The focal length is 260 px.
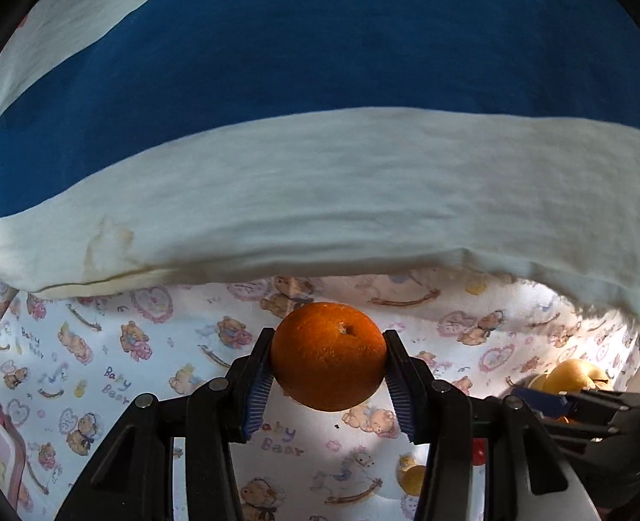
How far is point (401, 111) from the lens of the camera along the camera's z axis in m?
0.049

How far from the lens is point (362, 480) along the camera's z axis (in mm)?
122

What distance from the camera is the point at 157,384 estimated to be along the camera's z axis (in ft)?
0.493

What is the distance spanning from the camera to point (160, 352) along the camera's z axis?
0.509 feet

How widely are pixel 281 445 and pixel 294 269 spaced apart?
13.9cm

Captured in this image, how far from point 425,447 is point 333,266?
0.175 m

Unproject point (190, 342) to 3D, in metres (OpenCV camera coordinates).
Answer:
(-0.088, 0.055, 0.156)

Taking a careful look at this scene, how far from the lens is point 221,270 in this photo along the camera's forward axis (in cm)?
6.5

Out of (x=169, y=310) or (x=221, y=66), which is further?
(x=169, y=310)

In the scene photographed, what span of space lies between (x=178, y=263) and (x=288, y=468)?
0.143 metres

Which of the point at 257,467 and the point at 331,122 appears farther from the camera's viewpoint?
the point at 257,467

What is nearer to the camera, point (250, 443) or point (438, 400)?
point (438, 400)

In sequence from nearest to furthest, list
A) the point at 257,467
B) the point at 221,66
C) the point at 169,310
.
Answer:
the point at 221,66 → the point at 257,467 → the point at 169,310

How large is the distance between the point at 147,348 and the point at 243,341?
0.079 m

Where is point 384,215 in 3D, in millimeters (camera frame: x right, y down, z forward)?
(15, -10, 57)

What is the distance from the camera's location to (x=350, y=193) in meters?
0.057

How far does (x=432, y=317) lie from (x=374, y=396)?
0.078 meters

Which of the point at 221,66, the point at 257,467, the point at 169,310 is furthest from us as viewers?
the point at 169,310

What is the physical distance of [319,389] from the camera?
0.087m

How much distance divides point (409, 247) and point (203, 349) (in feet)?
0.505

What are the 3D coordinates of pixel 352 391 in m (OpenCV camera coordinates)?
(0.012, 0.048, 0.087)

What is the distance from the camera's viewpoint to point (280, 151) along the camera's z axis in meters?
0.055

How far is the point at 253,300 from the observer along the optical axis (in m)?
0.143
